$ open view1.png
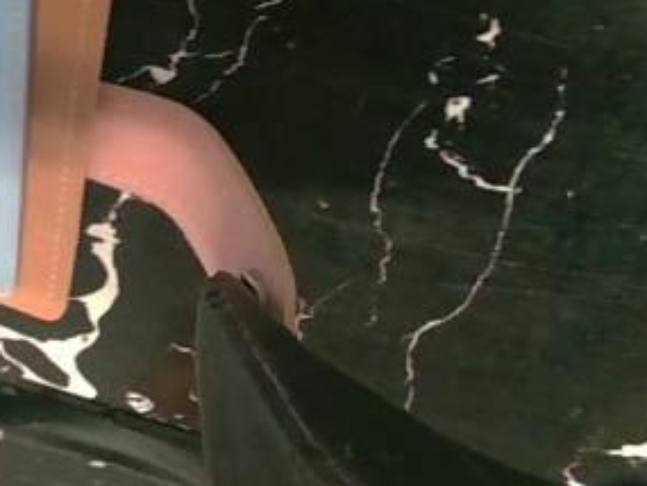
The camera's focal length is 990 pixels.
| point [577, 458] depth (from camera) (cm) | 20.6 |
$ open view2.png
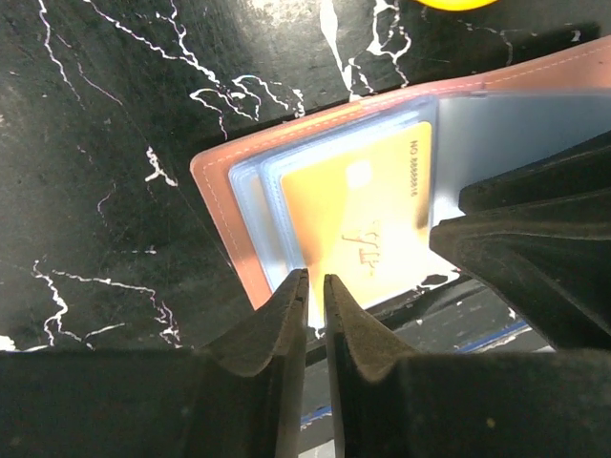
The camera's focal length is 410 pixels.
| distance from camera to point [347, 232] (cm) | 15.8 |
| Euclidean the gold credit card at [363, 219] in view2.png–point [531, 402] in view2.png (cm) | 12.8 |
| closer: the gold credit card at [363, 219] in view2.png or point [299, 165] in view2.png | point [299, 165] in view2.png |
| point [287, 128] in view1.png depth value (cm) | 15.7 |
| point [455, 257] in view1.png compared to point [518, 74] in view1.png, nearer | point [518, 74] in view1.png |
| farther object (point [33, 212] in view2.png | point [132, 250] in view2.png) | point [132, 250] in view2.png |
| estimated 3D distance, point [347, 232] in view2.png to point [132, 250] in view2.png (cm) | 8.0 |
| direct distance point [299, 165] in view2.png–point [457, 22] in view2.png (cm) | 6.7 |
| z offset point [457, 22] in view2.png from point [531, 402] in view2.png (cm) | 9.8 |
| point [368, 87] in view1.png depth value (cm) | 14.9 |
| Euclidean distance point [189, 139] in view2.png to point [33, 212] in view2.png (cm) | 5.4 |
